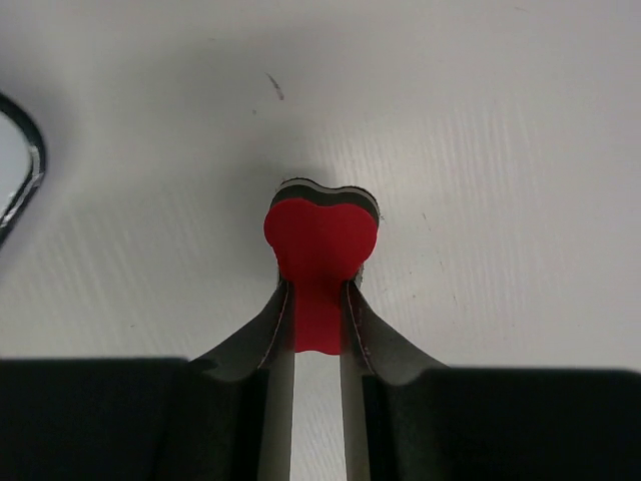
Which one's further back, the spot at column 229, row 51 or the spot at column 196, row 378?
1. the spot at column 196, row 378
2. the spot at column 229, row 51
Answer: 2
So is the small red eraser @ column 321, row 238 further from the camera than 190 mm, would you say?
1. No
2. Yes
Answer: 1
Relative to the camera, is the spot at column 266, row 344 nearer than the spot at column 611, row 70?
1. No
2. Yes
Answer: 2
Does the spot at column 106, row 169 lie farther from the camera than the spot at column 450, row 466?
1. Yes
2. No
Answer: 1
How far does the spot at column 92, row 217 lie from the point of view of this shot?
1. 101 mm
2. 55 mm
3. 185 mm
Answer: 3
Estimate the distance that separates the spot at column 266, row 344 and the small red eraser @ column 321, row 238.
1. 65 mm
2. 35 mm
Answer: 1
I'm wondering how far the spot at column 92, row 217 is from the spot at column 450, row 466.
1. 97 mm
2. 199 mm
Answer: 2
